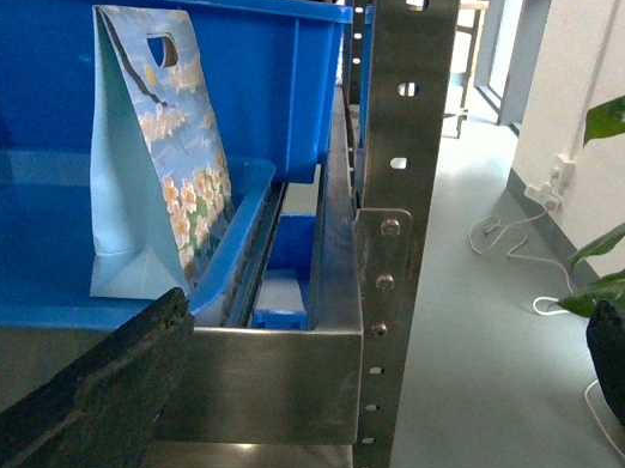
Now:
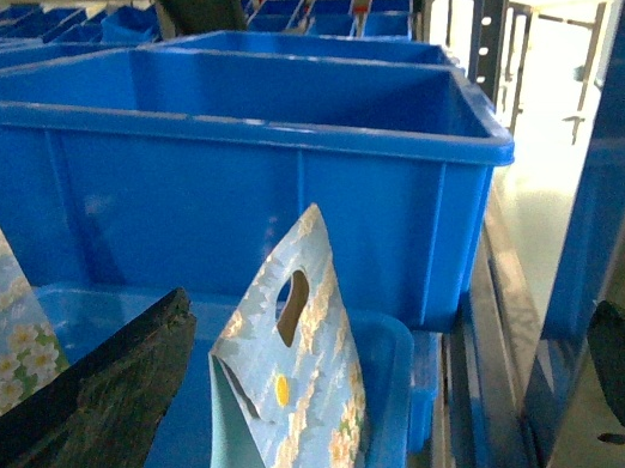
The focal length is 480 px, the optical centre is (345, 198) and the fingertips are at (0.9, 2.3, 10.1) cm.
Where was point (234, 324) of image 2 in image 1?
[113, 7]
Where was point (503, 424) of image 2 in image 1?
[340, 200]
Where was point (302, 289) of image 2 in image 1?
[172, 54]
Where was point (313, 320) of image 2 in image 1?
[180, 80]
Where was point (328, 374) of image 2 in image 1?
[195, 131]
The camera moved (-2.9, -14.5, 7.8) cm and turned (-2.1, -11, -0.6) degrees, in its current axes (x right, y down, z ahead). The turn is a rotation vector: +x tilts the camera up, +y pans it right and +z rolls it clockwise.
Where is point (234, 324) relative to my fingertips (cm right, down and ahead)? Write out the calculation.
Match in image 1: (113, 7)
Lens distortion: small
Without the rotation = (113, 7) rotated by (2.1, 11, 0.6) degrees = (218, -1)
Shift in y = -1 − 324 = -325 px
Pixels from centre = -1 − 198 = -199 px
Depth = (focal length × move down − pixels from centre × move ahead) ÷ shift = (480 × (-14.5) − (-199) × 7.8) ÷ (-325) = (-6960 − (-1552.2)) ÷ (-325) = -5407.8 ÷ (-325) = 16.6 cm
Right of the camera = (x − centre x) × depth ÷ focal length = (234 − 345) × 16.6 ÷ 480 = -3.8 cm
Down from the camera = (y − centre y) × depth ÷ focal length = (324 − 198) × 16.6 ÷ 480 = 4.4 cm
From the fingertips = (right, down, depth) − fingertips = (-3.8, 4.4, 16.6) − (0.9, 2.3, 10.1) = (-4.7, 2.1, 6.5) cm
Between the fingers? no
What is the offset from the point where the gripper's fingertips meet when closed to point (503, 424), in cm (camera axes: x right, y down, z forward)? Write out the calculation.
Match in image 1: (340, 200)
Lens distortion: small
Without the rotation = (340, 200) rotated by (2.1, 11, 0.6) degrees = (433, 183)
Shift in y = 183 − 424 = -241 px
Pixels from centre = 183 − 198 = -15 px
Depth = (focal length × move down − pixels from centre × move ahead) ÷ shift = (480 × (-14.5) − (-15) × 7.8) ÷ (-241) = (-6960 − (-117)) ÷ (-241) = -6843 ÷ (-241) = 28.4 cm
Right of the camera = (x − centre x) × depth ÷ focal length = (503 − 345) × 28.4 ÷ 480 = 9.3 cm
Down from the camera = (y − centre y) × depth ÷ focal length = (424 − 198) × 28.4 ÷ 480 = 13.4 cm
From the fingertips = (right, down, depth) − fingertips = (9.3, 13.4, 28.4) − (0.9, 2.3, 10.1) = (8.4, 11.1, 18.3) cm
Between the fingers? no
